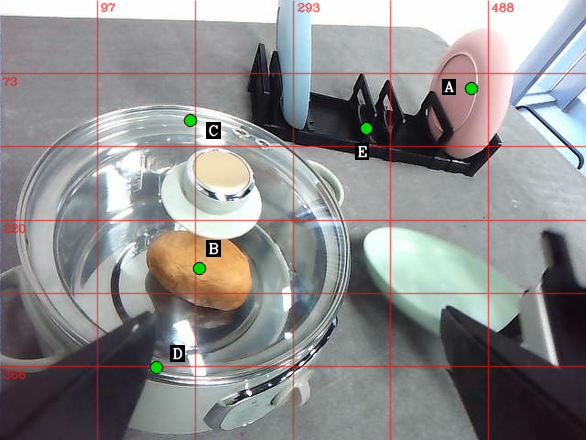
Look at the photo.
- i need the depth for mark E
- 66.9 cm
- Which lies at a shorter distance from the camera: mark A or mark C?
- Mark C
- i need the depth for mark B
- 34.2 cm
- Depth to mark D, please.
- 25.2 cm
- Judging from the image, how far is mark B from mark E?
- 42.0 cm
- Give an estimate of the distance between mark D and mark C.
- 21.3 cm
